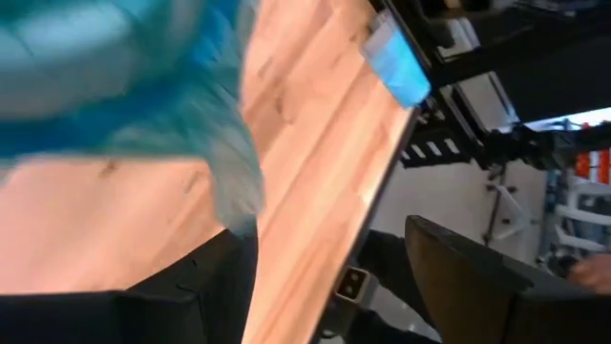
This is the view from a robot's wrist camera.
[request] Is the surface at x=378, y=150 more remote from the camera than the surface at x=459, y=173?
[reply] no
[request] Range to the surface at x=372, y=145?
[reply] 51.3 cm
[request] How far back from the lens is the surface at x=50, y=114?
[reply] 25.4 cm
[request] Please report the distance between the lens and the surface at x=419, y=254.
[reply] 9.3 cm
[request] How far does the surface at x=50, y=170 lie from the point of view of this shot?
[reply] 26.1 cm
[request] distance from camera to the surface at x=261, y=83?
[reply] 39.2 cm
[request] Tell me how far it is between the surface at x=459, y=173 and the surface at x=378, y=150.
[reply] 190.2 cm
